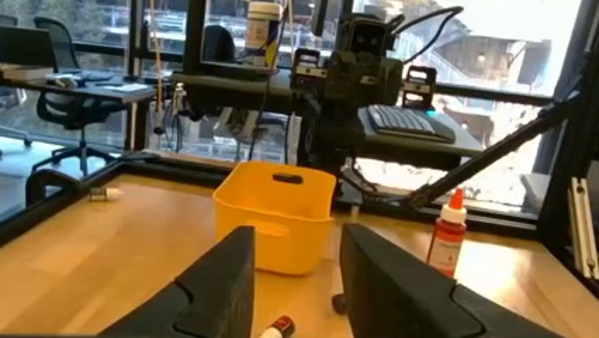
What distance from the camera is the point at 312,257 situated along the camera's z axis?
1.728 ft

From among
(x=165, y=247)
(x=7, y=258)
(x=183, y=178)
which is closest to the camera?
(x=7, y=258)

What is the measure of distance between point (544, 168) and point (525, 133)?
118 millimetres

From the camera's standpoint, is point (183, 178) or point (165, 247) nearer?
point (165, 247)

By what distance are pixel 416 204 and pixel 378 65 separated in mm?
286

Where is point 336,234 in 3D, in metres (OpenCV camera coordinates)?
(0.051, 0.094, 0.667)

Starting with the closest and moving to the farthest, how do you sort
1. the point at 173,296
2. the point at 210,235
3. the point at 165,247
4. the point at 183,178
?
1. the point at 173,296
2. the point at 165,247
3. the point at 210,235
4. the point at 183,178

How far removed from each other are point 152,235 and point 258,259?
0.150 metres

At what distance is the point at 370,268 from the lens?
8.4 centimetres

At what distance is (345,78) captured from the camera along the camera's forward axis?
57.2 centimetres

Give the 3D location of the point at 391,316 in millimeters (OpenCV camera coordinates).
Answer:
(14, 24, 75)

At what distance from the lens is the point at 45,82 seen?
1.819m

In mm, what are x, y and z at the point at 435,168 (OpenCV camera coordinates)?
(303, -2, 1069)

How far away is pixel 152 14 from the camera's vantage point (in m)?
2.978

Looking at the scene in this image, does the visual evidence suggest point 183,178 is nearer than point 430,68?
No

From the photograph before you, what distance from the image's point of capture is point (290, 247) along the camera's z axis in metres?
0.513

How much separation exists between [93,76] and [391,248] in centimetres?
235.4

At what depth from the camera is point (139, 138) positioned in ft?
7.134

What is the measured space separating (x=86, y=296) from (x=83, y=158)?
276.3 centimetres

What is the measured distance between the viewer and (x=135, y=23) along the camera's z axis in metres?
3.080

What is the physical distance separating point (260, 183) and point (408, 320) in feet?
2.045

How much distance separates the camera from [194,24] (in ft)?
3.460

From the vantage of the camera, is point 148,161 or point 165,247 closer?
point 165,247
